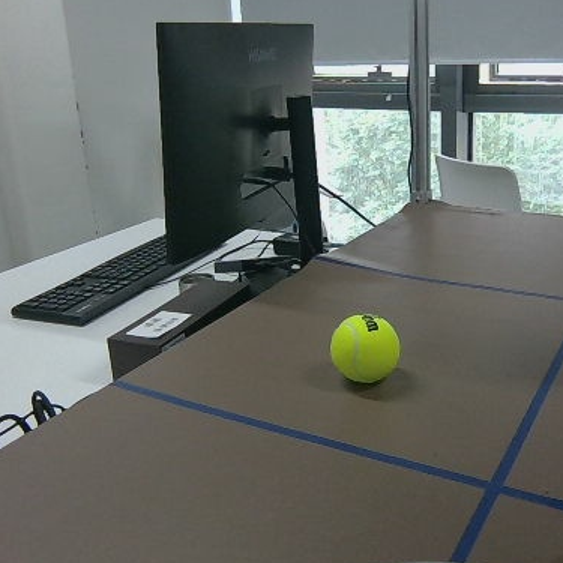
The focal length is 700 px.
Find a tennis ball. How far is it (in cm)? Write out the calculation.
Pixel: (365, 346)
Opposite edges: (364, 314), (364, 382)
Apparent size = 382 - 314 = 68 px
Actual size ≈ 6.6 cm
Distance from the camera = focal length * actual size / apparent size = 700 * 6.6 / 68 = 67.9 cm
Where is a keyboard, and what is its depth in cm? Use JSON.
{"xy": [87, 296], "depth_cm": 116.2}
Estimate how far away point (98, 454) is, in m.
0.585
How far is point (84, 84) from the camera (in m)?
2.134
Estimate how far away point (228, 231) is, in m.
1.071
